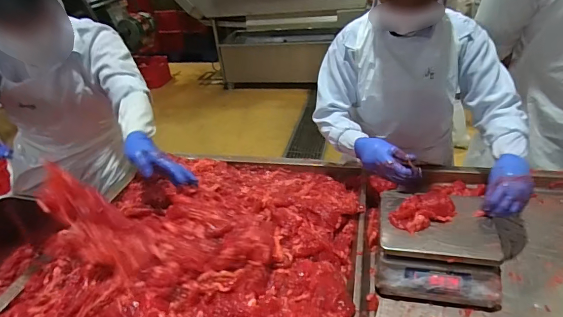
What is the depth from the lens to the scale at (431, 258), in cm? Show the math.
Edges: (377, 256), (504, 256)
True size parallel to the image plane ≈ 27.1 cm
Apparent size = 504 − 377 = 127 px
Focal length ≈ 380 px
Distance from the camera = focal length × true size / apparent size = 380 × 27.1 / 127 = 81.1 cm
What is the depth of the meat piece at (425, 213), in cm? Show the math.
Edges: (389, 222), (452, 200)
True size parallel to the image plane ≈ 13.9 cm
Apparent size = √((452 − 389)² + (222 − 200)²) = 67 px
Distance from the camera = focal length × true size / apparent size = 380 × 13.9 / 67 = 78.8 cm
